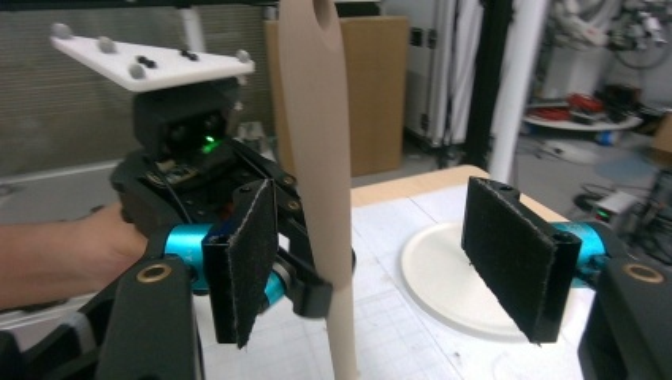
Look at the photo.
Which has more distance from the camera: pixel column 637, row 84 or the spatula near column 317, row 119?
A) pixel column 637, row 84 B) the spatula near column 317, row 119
A
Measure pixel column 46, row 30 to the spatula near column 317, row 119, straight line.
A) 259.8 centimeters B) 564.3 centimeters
A
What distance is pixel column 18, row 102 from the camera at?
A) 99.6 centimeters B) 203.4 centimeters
B
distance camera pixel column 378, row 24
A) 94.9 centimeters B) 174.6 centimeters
B
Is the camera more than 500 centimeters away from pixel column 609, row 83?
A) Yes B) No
B
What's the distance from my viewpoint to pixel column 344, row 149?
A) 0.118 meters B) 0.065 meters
A
